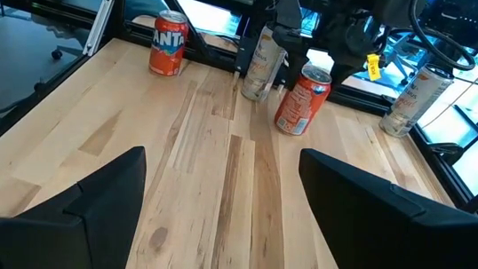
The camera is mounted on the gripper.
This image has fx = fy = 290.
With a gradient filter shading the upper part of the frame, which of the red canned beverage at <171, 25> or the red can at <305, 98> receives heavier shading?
the red canned beverage

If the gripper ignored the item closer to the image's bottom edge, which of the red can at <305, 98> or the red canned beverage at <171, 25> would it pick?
the red canned beverage

